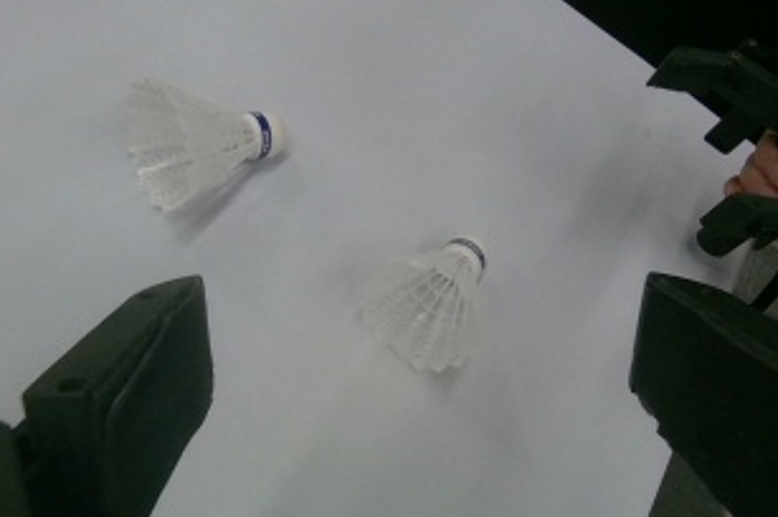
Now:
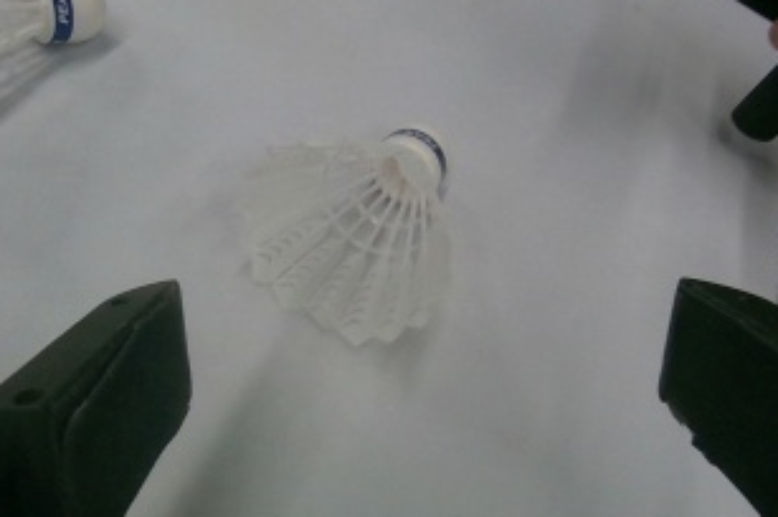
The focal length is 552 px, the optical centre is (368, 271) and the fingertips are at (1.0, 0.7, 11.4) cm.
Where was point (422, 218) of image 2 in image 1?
[466, 295]
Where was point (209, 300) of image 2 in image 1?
[334, 334]
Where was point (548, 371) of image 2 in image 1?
[533, 400]
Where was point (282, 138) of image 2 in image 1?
[384, 230]
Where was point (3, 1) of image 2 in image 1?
[235, 140]
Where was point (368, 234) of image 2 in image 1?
[431, 301]
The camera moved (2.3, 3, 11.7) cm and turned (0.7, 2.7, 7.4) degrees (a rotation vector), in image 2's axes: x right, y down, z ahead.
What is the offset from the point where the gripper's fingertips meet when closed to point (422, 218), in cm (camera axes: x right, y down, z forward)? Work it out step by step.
Same point in image 1: (466, 295)
Lens distortion: small
Corrected for the turn = (466, 295) rotated by (-0.7, -2.7, -7.4) degrees = (442, 290)
Shift in y = 290 - 218 = 72 px
Pixels from centre = 290 - 271 = 19 px
Depth = (focal length * move down - pixels from centre * move ahead) / shift = (552 * 3 - 19 * 11.7) / 72 = (1656 - 222.3) / 72 = 1433.7 / 72 = 19.9 cm
Right of the camera = (x - centre x) * depth / focal length = (422 - 368) * 19.9 / 552 = 1.9 cm
Down from the camera = (y - centre y) * depth / focal length = (218 - 271) * 19.9 / 552 = -1.9 cm
Offset = (right, down, depth) - fingertips = (1.9, -1.9, 19.9) - (1.0, 0.7, 11.4) = (0.9, -2.6, 8.5) cm
Between the fingers? no
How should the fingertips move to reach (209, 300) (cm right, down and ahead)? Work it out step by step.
Same point in image 1: (334, 334)
Lens distortion: small
Corrected for the turn = (334, 334) rotated by (-0.7, -2.7, -7.4) degrees = (317, 347)
Shift in x = 317 - 209 = 108 px
Pixels from centre = 317 - 368 = -51 px
Depth = (focal length * move right - pixels from centre * move ahead) / shift = (552 * 2.3 - (-51) * 11.7) / 108 = (1269.6 - (-596.7)) / 108 = 1866.3 / 108 = 17.3 cm
Right of the camera = (x - centre x) * depth / focal length = (209 - 368) * 17.3 / 552 = -5.0 cm
Down from the camera = (y - centre y) * depth / focal length = (300 - 271) * 17.3 / 552 = 0.9 cm
Offset = (right, down, depth) - fingertips = (-5.0, 0.9, 17.3) - (1.0, 0.7, 11.4) = (-6.0, 0.2, 5.9) cm
Between the fingers? no
